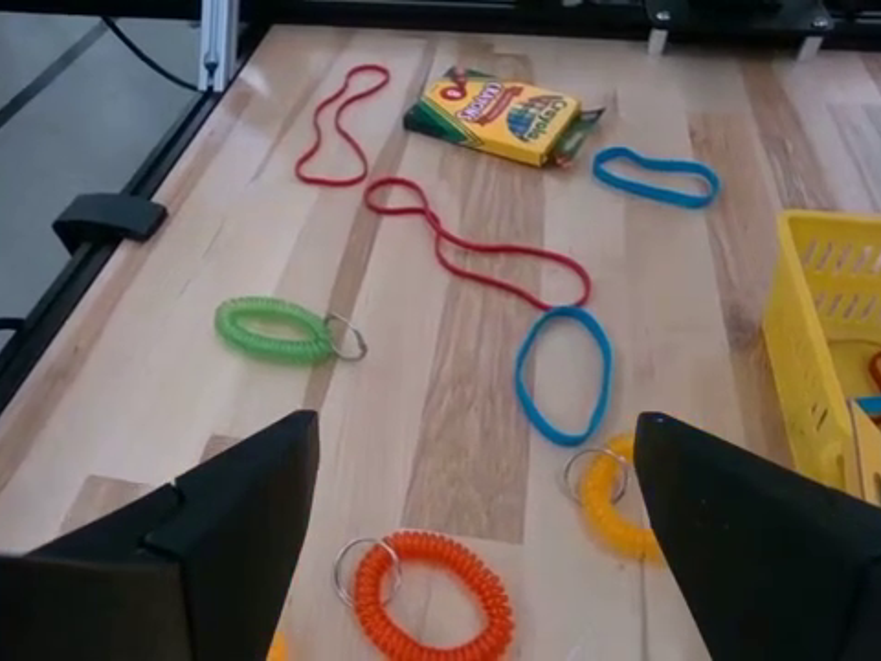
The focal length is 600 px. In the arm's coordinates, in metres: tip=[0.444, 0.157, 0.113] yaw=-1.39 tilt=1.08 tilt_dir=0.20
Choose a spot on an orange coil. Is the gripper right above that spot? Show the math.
Orange coil: pixel (423, 548)
Spot straight below the gripper: (466, 626)
Error right in the picture: about -0.015 m
Error up in the picture: about 0.025 m
Picture right, in the arm's axes = (cos(yaw), sin(yaw)) = (cos(-1.39), sin(-1.39)) = (0.180, -0.984)
Picture up, in the arm's axes = (-sin(yaw), cos(yaw)) = (0.984, 0.180)
Move = error right * picture right + error up * picture up = -0.015 * (0.180, -0.984) + 0.025 * (0.984, 0.180) = (0.022, 0.019) m
Goal = tip + move = (0.444, 0.157) + (0.022, 0.019) = (0.466, 0.176) m
Distance to move = sqrt(0.022^2 + 0.019^2) = 0.029 m
Lined up (within 0.02 m)? 0.029 >= 0.02, so no
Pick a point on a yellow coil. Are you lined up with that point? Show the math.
Yellow coil: pixel (630, 540)
Spot straight below the gripper: (466, 626)
Error right in the picture: about 0.061 m
Error up in the picture: about 0.027 m
Picture right, in the arm's axes = (cos(yaw), sin(yaw)) = (cos(-1.39), sin(-1.39)) = (0.180, -0.984)
Picture up, in the arm's axes = (-sin(yaw), cos(yaw)) = (0.984, 0.180)
Move = error right * picture right + error up * picture up = 0.061 * (0.180, -0.984) + 0.027 * (0.984, 0.180) = (0.038, -0.055) m
Goal = tip + move = (0.444, 0.157) + (0.038, -0.055) = (0.482, 0.102) m
Distance to move = sqrt(0.038^2 + (-0.055)^2) = 0.067 m
Lined up (within 0.02 m)? 0.067 >= 0.02, so no
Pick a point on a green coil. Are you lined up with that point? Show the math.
Green coil: pixel (250, 309)
Spot straight below the gripper: (466, 626)
Error right in the picture: about -0.097 m
Error up in the picture: about 0.140 m
Picture right, in the arm's axes = (cos(yaw), sin(yaw)) = (cos(-1.39), sin(-1.39)) = (0.180, -0.984)
Picture up, in the arm's axes = (-sin(yaw), cos(yaw)) = (0.984, 0.180)
Move = error right * picture right + error up * picture up = -0.097 * (0.180, -0.984) + 0.140 * (0.984, 0.180) = (0.120, 0.121) m
Goal = tip + move = (0.444, 0.157) + (0.120, 0.121) = (0.564, 0.278) m
Distance to move = sqrt(0.120^2 + 0.121^2) = 0.170 m
Lined up (within 0.02 m)? 0.170 >= 0.02, so no
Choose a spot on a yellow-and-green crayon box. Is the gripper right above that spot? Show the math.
Yellow-and-green crayon box: pixel (503, 118)
Spot straight below the gripper: (466, 626)
Error right in the picture: about 0.037 m
Error up in the picture: about 0.289 m
Picture right, in the arm's axes = (cos(yaw), sin(yaw)) = (cos(-1.39), sin(-1.39)) = (0.180, -0.984)
Picture up, in the arm's axes = (-sin(yaw), cos(yaw)) = (0.984, 0.180)
Move = error right * picture right + error up * picture up = 0.037 * (0.180, -0.984) + 0.289 * (0.984, 0.180) = (0.291, 0.016) m
Goal = tip + move = (0.444, 0.157) + (0.291, 0.016) = (0.735, 0.173) m
Distance to move = sqrt(0.291^2 + 0.016^2) = 0.291 m
Lined up (within 0.02 m)? 0.291 >= 0.02, so no
